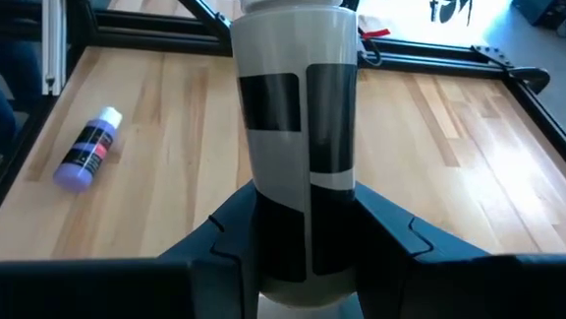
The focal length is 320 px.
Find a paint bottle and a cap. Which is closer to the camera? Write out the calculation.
Paint bottle: pixel (74, 176), depth ≈ 31.3 cm
Cap: pixel (110, 115), depth ≈ 36.9 cm
Depths: 31.3 < 36.9
Answer: paint bottle
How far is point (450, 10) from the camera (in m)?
2.181
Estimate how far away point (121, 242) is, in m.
0.307
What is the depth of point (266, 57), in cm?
7.3
